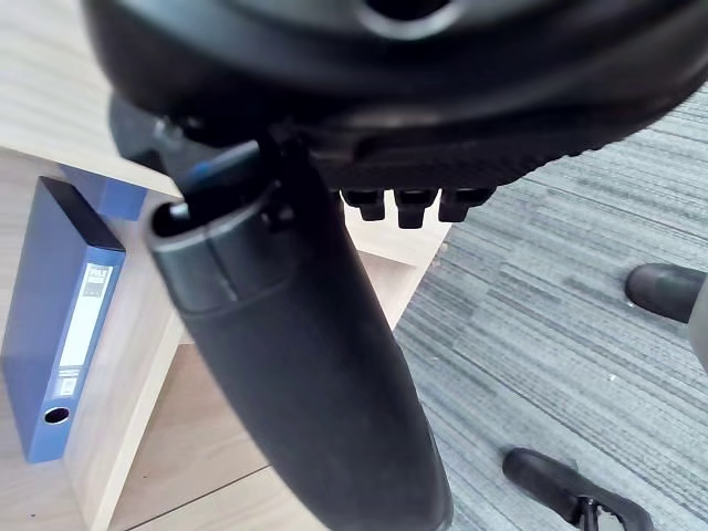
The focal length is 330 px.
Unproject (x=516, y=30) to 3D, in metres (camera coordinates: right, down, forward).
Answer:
(0.018, -0.028, 0.039)

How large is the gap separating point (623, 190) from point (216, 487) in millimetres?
769

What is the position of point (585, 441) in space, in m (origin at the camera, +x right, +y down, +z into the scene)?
(0.341, 0.264, 0.506)

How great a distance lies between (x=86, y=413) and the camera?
0.380 m

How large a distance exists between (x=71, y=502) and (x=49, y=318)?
0.228m

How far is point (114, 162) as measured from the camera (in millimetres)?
202

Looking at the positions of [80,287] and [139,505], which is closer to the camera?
[80,287]

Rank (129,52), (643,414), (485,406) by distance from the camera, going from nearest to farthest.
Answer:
1. (129,52)
2. (643,414)
3. (485,406)

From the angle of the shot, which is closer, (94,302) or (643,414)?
(94,302)

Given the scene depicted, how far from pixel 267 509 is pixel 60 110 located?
22.86 inches

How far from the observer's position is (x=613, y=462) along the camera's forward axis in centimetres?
48.5

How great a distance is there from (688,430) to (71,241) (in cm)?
80.3

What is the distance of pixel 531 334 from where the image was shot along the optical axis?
559 mm

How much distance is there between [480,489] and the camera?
0.580m

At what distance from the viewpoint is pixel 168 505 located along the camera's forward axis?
45.4 cm

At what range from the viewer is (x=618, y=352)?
0.494 m

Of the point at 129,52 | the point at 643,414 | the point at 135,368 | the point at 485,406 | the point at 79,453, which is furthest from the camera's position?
the point at 485,406

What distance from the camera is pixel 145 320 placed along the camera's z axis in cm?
32.7

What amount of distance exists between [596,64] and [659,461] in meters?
0.639

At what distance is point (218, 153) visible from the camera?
47mm

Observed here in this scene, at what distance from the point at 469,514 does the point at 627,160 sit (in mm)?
641

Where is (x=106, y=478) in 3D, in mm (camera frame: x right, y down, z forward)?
(-267, 220, 346)

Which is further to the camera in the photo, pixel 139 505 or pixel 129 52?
pixel 139 505
